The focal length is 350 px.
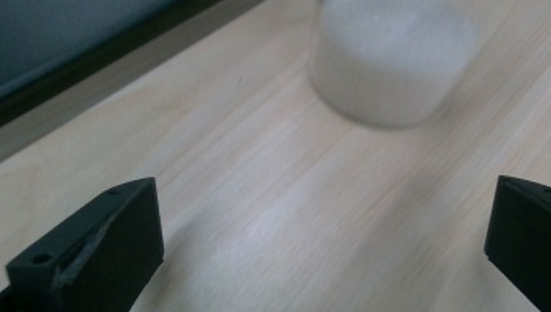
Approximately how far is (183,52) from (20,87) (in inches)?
2.48

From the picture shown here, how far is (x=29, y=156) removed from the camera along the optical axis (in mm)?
125

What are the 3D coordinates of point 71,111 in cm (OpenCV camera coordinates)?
(-7.7, -1.7, 13.4)

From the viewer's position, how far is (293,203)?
0.381ft

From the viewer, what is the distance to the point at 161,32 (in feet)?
0.516

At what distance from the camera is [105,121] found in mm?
133

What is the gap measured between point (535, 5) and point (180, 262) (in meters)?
0.206

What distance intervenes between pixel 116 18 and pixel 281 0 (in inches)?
3.00

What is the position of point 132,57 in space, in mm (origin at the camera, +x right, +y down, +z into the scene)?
(-60, -41, 150)

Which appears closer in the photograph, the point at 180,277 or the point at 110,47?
the point at 180,277

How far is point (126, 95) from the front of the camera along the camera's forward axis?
0.140m

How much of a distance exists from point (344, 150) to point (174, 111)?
0.066m

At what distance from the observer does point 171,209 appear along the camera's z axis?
106 mm

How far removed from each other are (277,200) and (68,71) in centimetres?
10.0

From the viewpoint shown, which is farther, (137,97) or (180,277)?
(137,97)

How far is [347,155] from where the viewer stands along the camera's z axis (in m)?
0.126

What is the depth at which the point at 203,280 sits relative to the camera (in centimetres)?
10.3

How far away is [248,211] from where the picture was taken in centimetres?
11.5

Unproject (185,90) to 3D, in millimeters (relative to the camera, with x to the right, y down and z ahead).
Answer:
(-36, -26, 141)

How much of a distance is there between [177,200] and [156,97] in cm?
5.0

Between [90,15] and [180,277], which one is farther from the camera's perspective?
[90,15]
